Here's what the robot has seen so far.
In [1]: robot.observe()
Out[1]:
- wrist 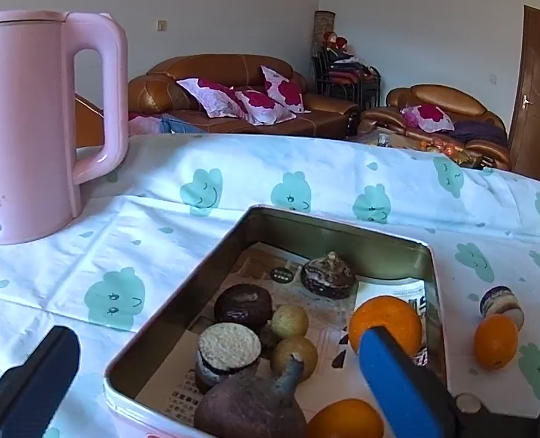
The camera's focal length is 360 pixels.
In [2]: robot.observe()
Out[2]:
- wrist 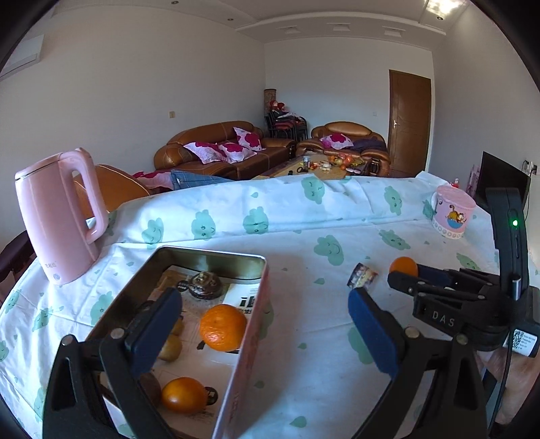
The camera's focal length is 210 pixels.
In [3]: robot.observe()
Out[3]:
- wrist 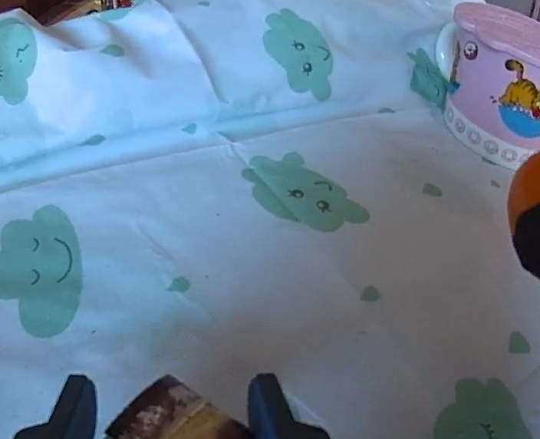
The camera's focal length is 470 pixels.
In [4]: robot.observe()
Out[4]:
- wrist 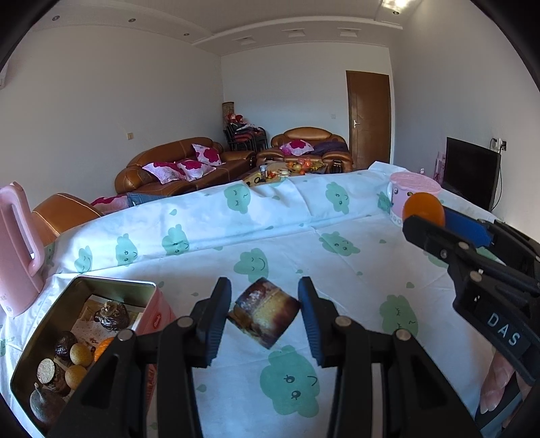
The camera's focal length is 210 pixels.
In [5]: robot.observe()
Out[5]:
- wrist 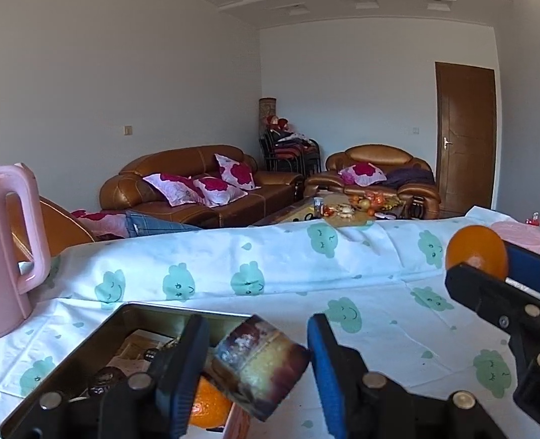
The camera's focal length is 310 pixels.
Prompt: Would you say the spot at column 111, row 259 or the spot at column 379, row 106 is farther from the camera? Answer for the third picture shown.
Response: Out of the spot at column 111, row 259 and the spot at column 379, row 106, the one further from the camera is the spot at column 379, row 106.

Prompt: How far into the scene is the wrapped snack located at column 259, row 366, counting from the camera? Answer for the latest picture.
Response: The camera sees the wrapped snack located at column 259, row 366 at a depth of 9.1 centimetres.

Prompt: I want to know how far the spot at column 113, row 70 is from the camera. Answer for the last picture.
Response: The spot at column 113, row 70 is at a depth of 222.7 centimetres.

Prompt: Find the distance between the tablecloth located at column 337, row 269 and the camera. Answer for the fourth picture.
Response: Measured from the camera, the tablecloth located at column 337, row 269 is 23.8 centimetres away.

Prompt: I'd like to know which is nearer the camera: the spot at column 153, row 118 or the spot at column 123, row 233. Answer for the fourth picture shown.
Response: Comparing the spot at column 153, row 118 and the spot at column 123, row 233, the smaller distance from the camera belongs to the spot at column 123, row 233.

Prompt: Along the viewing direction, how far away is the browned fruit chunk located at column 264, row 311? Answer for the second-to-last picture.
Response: The depth of the browned fruit chunk located at column 264, row 311 is 9.5 centimetres.

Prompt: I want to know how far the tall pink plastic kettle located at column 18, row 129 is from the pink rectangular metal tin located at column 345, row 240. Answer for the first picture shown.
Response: The 3D distance between the tall pink plastic kettle located at column 18, row 129 and the pink rectangular metal tin located at column 345, row 240 comes to 29.2 centimetres.

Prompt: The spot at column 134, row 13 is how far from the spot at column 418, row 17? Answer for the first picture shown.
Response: Straight-line distance, the spot at column 418, row 17 to the spot at column 134, row 13: 315.8 centimetres.

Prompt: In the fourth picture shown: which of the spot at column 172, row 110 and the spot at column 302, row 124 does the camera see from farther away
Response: Ranking the spot at column 172, row 110 and the spot at column 302, row 124 by depth, the farther comes out as the spot at column 302, row 124.

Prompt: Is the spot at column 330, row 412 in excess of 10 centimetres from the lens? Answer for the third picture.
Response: Yes

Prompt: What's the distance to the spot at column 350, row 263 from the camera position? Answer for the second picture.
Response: The camera is separated from the spot at column 350, row 263 by 27.1 centimetres.

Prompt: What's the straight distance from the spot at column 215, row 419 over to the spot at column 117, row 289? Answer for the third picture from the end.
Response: The estimated distance from the spot at column 117, row 289 to the spot at column 215, row 419 is 8.6 centimetres.

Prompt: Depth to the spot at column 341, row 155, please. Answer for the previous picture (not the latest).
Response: In camera coordinates, the spot at column 341, row 155 has a depth of 285.9 centimetres.

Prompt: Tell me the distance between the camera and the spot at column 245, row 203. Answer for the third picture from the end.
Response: The distance between the lens and the spot at column 245, row 203 is 21.3 centimetres.

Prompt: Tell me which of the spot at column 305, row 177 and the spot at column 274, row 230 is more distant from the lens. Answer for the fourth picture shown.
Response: Between the spot at column 305, row 177 and the spot at column 274, row 230, the more distant from the lens is the spot at column 305, row 177.

